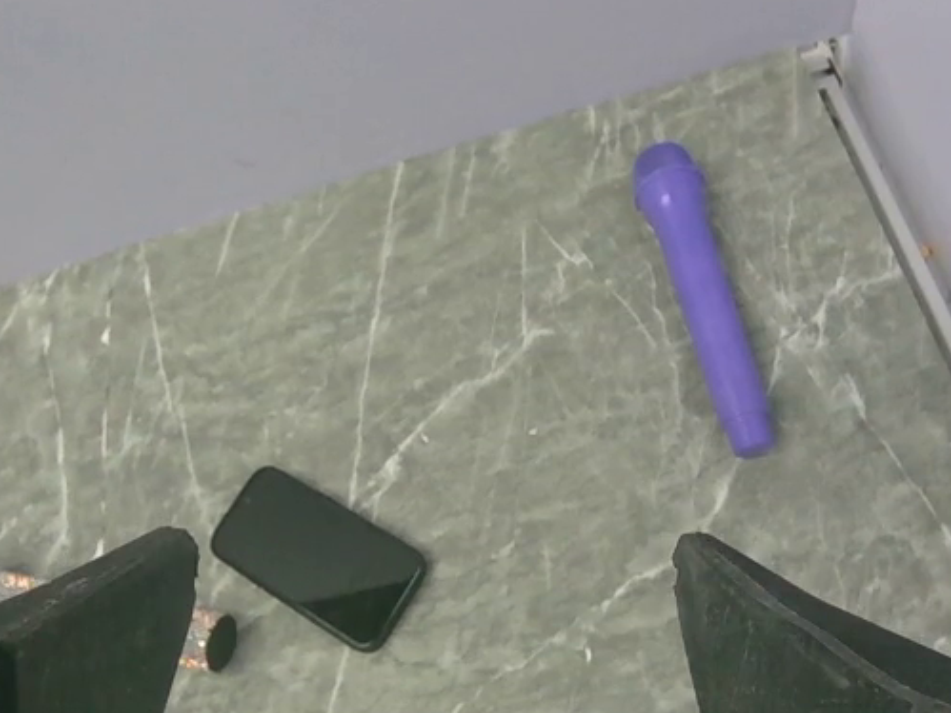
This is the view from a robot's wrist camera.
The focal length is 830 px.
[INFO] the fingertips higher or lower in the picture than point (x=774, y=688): Higher
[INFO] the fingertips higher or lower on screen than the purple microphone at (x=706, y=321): Lower
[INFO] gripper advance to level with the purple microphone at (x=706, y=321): 12.7 in
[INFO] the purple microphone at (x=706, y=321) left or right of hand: Right
